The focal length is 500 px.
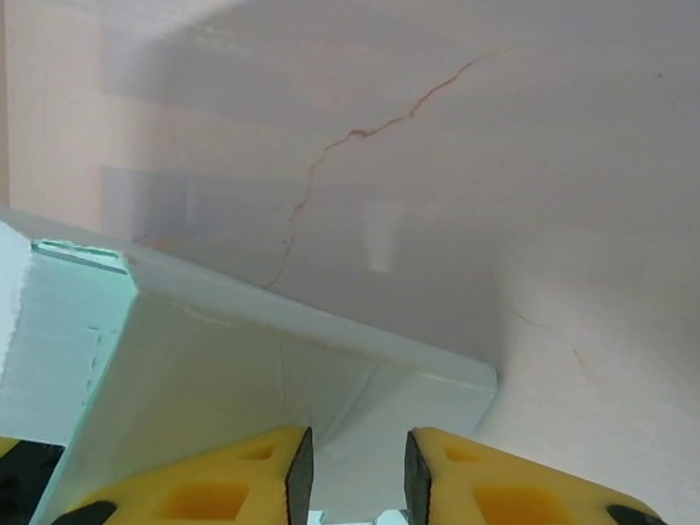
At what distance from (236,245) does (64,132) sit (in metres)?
0.309

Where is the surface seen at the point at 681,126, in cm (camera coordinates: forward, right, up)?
(9.7, 6.4, 2.6)

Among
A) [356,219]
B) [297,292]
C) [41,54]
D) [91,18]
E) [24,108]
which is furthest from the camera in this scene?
[24,108]

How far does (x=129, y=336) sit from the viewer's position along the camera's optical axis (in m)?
0.068

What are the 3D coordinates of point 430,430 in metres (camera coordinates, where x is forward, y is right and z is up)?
(0.087, 0.014, -0.029)

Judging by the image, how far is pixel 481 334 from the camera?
0.433 ft

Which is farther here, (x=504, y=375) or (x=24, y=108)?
(x=24, y=108)

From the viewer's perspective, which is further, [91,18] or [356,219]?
[91,18]

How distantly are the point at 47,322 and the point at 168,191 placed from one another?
0.195 meters

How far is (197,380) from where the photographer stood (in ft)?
0.249

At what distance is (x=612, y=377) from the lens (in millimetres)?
108

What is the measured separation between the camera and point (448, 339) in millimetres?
140

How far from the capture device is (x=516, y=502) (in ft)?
0.230

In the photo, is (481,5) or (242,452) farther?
(481,5)

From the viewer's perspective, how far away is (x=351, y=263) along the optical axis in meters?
0.169

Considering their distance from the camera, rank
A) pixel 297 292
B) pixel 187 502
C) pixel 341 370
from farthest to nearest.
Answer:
pixel 297 292 → pixel 341 370 → pixel 187 502

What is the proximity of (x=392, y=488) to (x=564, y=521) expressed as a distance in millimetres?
71

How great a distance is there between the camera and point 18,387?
9.3 cm

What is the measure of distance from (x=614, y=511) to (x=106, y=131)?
37.5 centimetres

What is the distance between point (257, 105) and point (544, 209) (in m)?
0.133

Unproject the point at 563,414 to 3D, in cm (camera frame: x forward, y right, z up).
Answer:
(11.6, 5.0, -3.5)

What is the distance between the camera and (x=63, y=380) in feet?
0.314

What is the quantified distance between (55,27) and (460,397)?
497 mm
